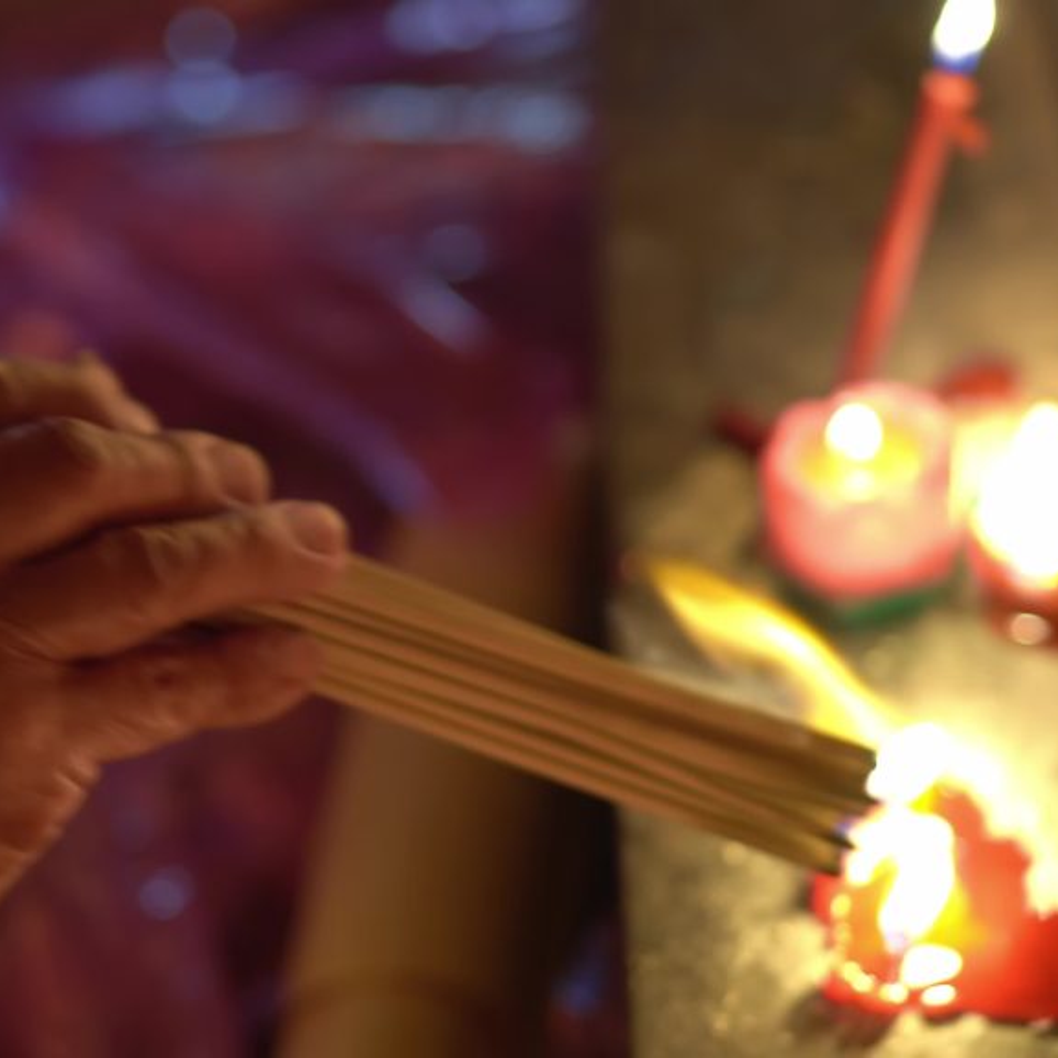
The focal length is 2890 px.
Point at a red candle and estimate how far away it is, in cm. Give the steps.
Location: (945, 908)
Edge pixels: (873, 779), (1035, 1022)
Apparent size = √((1035 - 873)² + (1022 - 779)²) = 292 px
True size ≈ 5.0 cm
Depth = focal length × true size / apparent size = 2890 × 5.0 / 292 = 49.5 cm
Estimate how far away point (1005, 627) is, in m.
0.548
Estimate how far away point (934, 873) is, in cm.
49.6
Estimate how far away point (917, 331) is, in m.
0.600
